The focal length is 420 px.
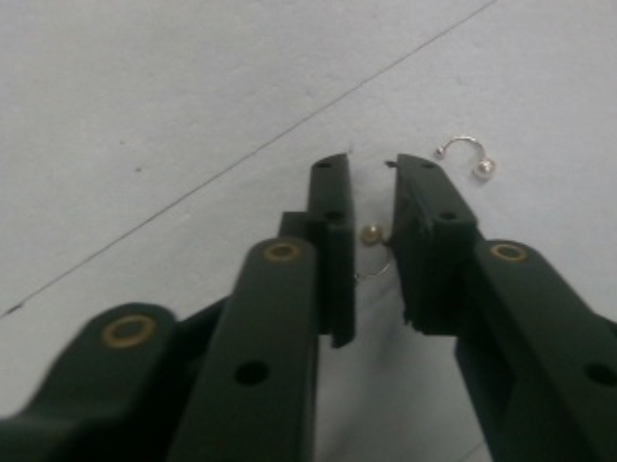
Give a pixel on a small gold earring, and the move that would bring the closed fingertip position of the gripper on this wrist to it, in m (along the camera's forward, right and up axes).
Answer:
(371, 233), offset (0.000, 0.002, -0.005)

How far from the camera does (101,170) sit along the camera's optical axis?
4.42 inches

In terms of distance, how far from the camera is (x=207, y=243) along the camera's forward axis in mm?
108

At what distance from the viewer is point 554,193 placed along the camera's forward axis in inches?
4.21

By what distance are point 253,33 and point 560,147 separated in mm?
90

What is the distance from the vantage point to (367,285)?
0.105 m

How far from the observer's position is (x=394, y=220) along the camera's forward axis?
0.101 m

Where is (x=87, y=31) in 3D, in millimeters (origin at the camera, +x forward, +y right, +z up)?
(118, -60, 54)

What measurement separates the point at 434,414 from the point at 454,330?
3.2 cm

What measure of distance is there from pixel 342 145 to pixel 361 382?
61 mm

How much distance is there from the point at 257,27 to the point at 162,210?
0.057 m

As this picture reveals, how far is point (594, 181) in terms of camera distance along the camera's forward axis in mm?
107

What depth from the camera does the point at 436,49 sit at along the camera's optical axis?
0.115m

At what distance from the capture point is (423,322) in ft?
0.262

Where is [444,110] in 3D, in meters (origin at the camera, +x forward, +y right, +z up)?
(0.112, 0.037, 0.033)
